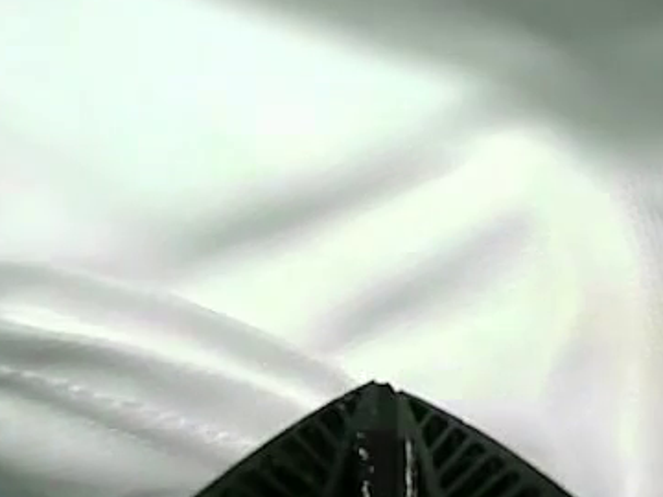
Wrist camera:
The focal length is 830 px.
Give me the direct distance from the white shirt located at [395, 172] to the spot at pixel [96, 302].
Options: 0.06 m | 0.11 m
0.06 m
Determine the distance from the spot at pixel [428, 2] to the spot at pixel [284, 218].
Options: 0.02 m | 0.05 m
0.05 m
For this image, determine the depth of the white shirt located at [395, 172].
Options: 0.10 m | 0.15 m
0.15 m
Under 0.074 m from the camera, the spot at pixel [496, 359]?
Options: Yes | No
No
